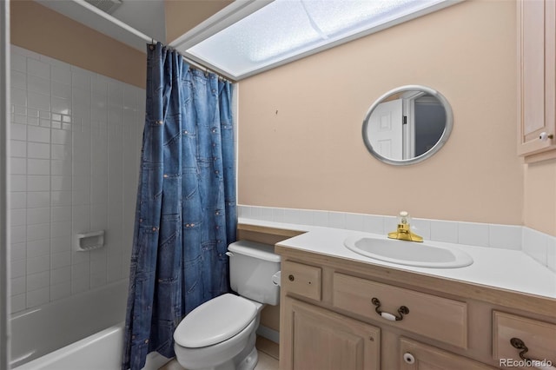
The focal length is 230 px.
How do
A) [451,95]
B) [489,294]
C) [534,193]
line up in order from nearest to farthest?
[489,294] < [534,193] < [451,95]

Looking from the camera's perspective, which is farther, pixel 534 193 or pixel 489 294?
pixel 534 193

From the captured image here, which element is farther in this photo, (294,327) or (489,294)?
(294,327)

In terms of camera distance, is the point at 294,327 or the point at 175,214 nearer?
the point at 294,327

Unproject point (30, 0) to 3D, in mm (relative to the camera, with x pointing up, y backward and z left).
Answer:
(1285, -1604, 1721)

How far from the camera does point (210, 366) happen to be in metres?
1.20

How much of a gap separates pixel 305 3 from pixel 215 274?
6.21 ft

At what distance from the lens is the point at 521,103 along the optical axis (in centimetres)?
97

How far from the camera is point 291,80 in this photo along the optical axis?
1.72 meters

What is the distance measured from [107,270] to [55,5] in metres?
2.05

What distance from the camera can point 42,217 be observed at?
5.37 feet

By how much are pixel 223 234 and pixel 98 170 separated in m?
1.19

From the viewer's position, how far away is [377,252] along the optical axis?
124 centimetres

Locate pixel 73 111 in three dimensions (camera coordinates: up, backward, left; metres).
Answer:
(0.57, -1.79, 1.59)

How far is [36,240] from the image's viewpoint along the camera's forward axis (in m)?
1.61

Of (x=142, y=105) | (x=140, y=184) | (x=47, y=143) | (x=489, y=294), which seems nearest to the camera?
(x=489, y=294)

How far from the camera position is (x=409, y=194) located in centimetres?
130

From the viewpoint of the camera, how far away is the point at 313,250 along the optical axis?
3.46 feet

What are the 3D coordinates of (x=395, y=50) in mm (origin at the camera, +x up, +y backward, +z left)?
(775, -1329, -679)

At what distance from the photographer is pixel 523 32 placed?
953 mm

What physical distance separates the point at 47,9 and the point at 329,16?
2024 mm

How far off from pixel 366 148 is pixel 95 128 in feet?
6.99

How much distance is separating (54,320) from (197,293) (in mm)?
1045
